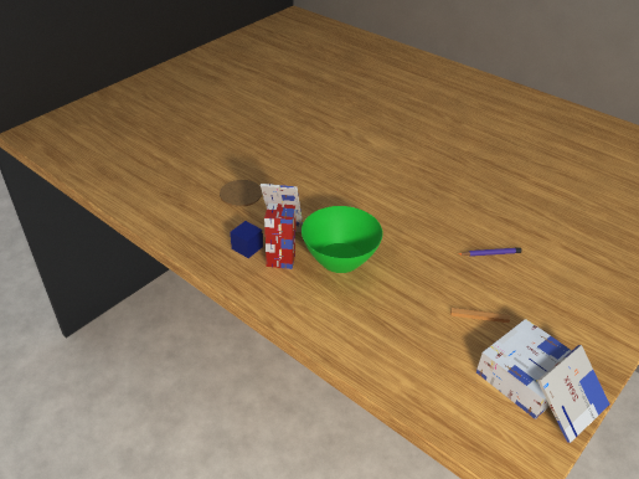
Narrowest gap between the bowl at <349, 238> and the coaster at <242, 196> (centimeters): 17.1
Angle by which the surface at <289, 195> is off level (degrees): 62
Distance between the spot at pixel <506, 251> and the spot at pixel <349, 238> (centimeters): 28.3
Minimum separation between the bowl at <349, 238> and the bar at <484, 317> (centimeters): 15.6
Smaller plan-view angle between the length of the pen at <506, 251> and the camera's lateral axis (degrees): 7
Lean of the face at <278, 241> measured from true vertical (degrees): 0
